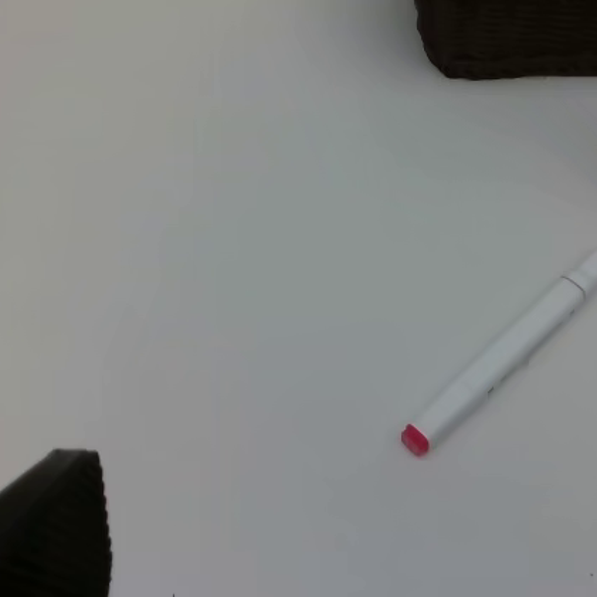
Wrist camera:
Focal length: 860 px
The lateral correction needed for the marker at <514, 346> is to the right.
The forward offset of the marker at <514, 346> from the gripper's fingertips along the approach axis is 23.6 cm.
